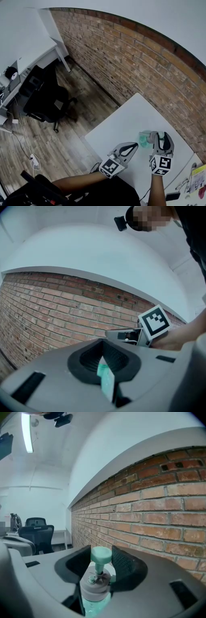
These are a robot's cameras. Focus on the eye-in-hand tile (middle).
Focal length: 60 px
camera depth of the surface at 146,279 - 50.3 centimetres
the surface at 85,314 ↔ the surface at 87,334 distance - 15.5 centimetres
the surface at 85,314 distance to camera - 47.1 centimetres
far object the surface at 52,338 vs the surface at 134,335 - the surface at 52,338
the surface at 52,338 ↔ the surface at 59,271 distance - 55.6 centimetres
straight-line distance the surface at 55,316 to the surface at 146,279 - 89.4 centimetres
